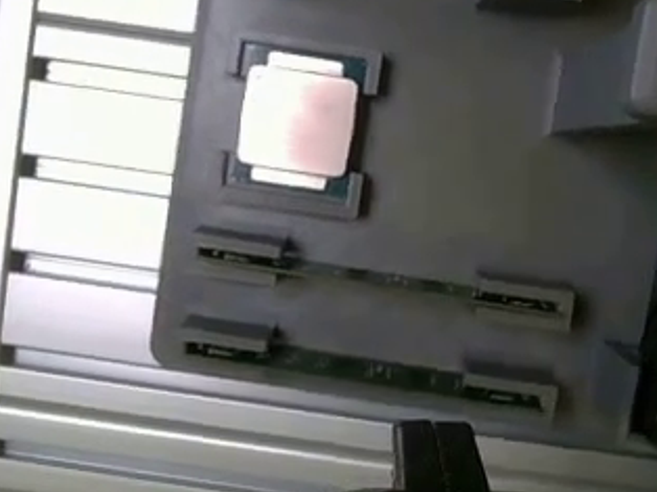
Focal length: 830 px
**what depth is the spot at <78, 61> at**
338 mm

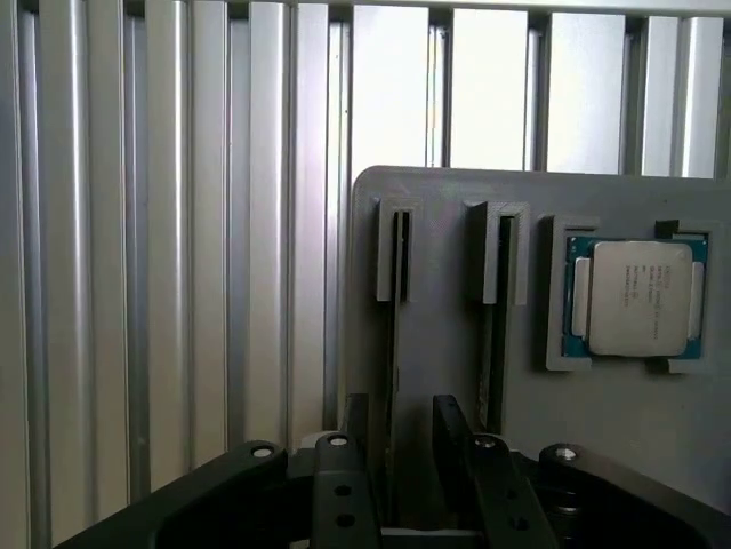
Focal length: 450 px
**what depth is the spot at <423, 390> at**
177 mm

